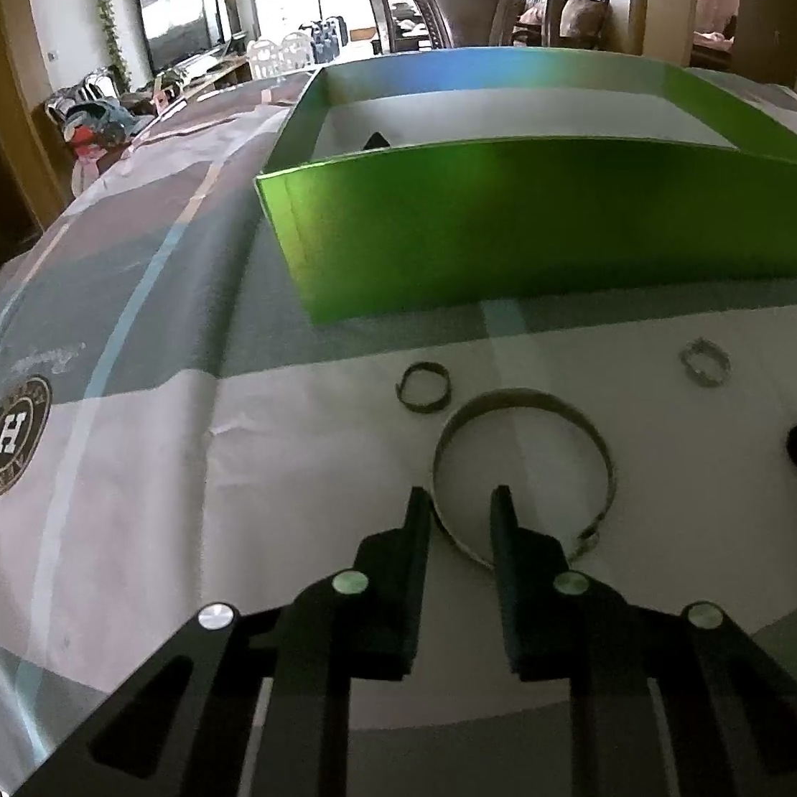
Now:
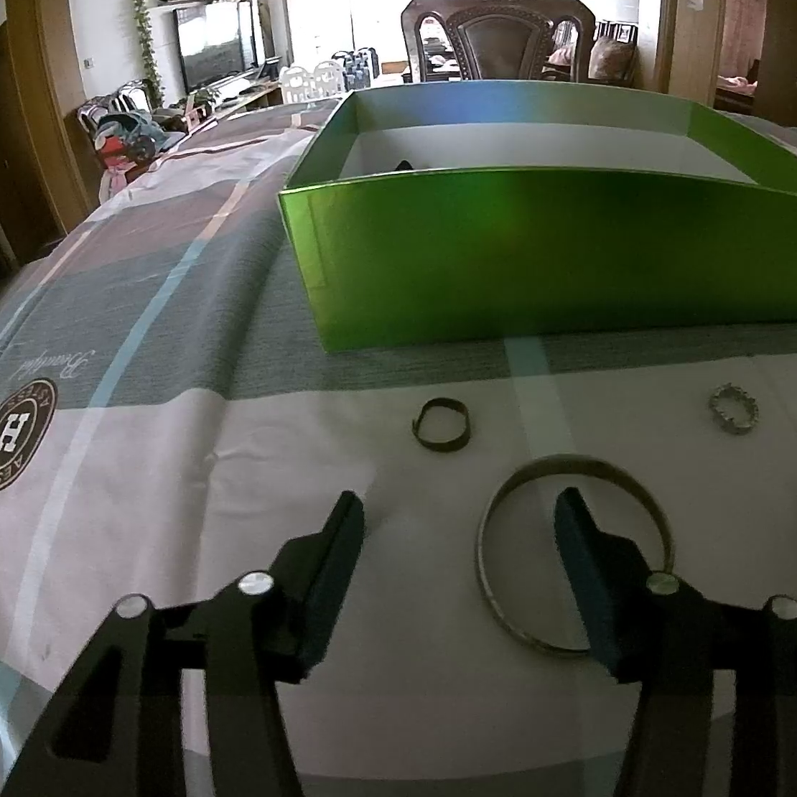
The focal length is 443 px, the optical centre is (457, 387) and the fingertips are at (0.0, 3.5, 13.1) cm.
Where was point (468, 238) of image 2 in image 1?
[440, 210]
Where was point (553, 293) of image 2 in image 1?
[527, 257]
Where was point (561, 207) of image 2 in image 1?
[537, 176]
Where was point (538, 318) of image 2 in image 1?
[514, 281]
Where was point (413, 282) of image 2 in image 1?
[392, 255]
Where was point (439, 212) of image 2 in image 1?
[409, 186]
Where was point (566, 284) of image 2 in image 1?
[538, 248]
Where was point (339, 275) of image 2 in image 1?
[320, 253]
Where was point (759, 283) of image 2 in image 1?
[730, 242]
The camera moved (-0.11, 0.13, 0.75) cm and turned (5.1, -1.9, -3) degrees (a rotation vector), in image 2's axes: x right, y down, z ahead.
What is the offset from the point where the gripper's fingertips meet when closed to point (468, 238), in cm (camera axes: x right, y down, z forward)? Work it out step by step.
Match in image 1: (440, 210)
Lens distortion: too large to triangulate
Depth ≈ 14.5 cm
Right of the camera ≈ 0.4 cm
Down from the camera ≈ -5.1 cm
From the fingertips = (right, down, depth) - fingertips = (0.4, -5.1, 14.5) - (0.0, 3.5, 13.1) = (0.4, -8.6, 1.4) cm
If I closed now, would that point be between the fingertips? no
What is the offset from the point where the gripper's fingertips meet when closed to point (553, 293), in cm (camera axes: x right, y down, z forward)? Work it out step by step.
Match in image 1: (527, 257)
Lens distortion: small
With the camera's turn undone = (527, 257) rotated by (-5.1, 1.9, 3) degrees = (546, 302)
Disparity in y = 302 - 293 = 9 px, too small to triangulate
Depth ≈ 16.6 cm
Right of the camera = (x - centre x) · depth / focal length = (553 - 457) · 16.6 / 443 = 3.6 cm
Down from the camera = (y - centre y) · depth / focal length = (293 - 387) · 16.6 / 443 = -3.5 cm
From the fingertips = (right, down, depth) - fingertips = (3.6, -3.5, 16.6) - (0.0, 3.5, 13.1) = (3.6, -7.0, 3.5) cm
If I closed now, would that point be between the fingertips? no
